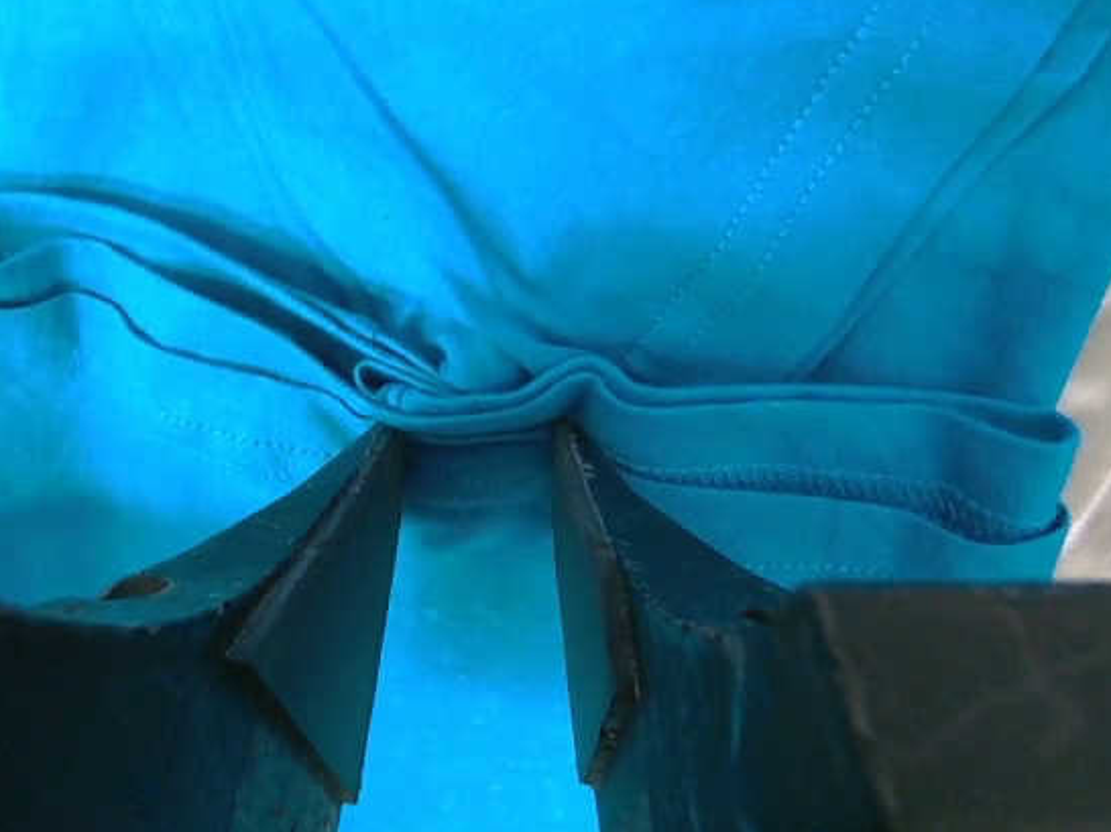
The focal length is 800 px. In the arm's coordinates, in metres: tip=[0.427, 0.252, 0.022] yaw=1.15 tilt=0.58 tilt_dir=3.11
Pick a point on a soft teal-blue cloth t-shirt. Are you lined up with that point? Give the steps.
Soft teal-blue cloth t-shirt: at (727, 165)
Going straight down, the gripper lands at: (473, 445)
Offset right in the picture ≈ 0.042 m
Offset up in the picture ≈ 0.048 m
Picture right, in the arm's axes = (cos(yaw), sin(yaw)) = (cos(1.15), sin(1.15)) = (0.408, 0.913)
Picture up, in the arm's axes = (-sin(yaw), cos(yaw)) = (-0.913, 0.408)
Move = offset right × picture right + offset up × picture up = 0.042 × (0.408, 0.913) + 0.048 × (-0.913, 0.408) = (-0.027, 0.058) m
Goal = tip + move = (0.427, 0.252) + (-0.027, 0.058) = (0.400, 0.310) m
Length of the move = √((-0.027)² + 0.058²) = 0.064 m
Lined up (within 0.02 m)? 0.064 ≥ 0.02, so no
